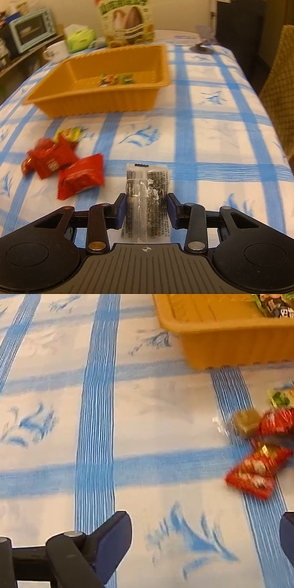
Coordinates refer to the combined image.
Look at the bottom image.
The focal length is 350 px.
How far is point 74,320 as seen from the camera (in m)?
0.397

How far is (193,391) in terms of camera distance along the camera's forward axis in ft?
0.989

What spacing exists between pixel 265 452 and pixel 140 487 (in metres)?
0.093

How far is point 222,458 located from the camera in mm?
256

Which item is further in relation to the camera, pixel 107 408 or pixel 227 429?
pixel 107 408

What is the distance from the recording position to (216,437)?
268mm

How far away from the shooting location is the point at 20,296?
18.20 inches

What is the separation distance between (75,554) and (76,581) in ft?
0.045

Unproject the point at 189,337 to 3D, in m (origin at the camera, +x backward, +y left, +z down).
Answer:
(-0.275, -0.033, -0.086)

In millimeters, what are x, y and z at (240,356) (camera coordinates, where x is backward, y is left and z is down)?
(-303, -85, -78)

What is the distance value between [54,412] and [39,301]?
228mm

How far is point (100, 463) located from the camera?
264 mm

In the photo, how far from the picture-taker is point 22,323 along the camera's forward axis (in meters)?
0.411

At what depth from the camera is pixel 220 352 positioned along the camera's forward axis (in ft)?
0.967

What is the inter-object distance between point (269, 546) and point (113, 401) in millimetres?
178

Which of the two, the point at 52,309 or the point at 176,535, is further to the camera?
the point at 52,309

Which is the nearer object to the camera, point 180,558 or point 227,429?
point 180,558
